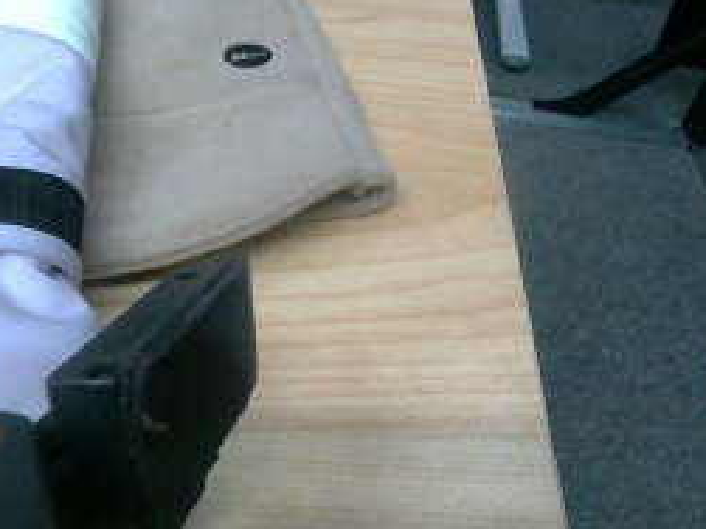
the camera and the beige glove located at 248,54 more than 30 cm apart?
nope

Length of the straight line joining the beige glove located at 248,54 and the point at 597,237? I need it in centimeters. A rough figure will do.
96

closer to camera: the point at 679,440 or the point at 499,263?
point at 499,263

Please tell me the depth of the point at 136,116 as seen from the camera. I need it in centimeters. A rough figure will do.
18

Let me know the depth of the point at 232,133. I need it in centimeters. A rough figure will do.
17

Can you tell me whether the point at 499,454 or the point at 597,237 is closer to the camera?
point at 499,454

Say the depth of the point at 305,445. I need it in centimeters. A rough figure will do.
12

